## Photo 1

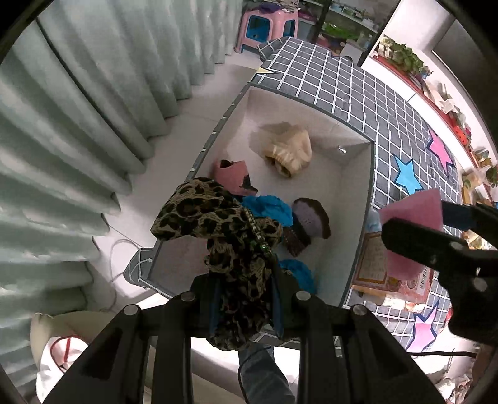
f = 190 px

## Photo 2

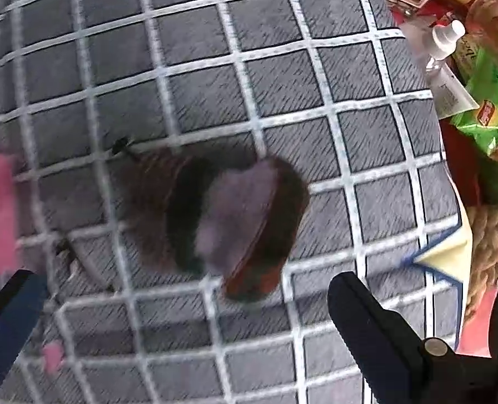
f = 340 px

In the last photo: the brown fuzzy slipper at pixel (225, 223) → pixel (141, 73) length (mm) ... 100
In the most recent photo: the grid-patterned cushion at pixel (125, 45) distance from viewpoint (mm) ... 169
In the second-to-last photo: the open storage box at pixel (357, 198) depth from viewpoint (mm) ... 228
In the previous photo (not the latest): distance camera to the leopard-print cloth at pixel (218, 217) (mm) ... 86
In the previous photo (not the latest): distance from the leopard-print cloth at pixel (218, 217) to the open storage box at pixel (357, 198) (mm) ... 220
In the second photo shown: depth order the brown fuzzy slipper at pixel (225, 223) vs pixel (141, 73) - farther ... pixel (141, 73)
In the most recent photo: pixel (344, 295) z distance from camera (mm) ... 105
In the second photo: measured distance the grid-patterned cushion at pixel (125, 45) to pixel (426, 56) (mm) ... 274
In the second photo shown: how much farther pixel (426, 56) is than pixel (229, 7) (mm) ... 109
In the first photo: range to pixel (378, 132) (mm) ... 346
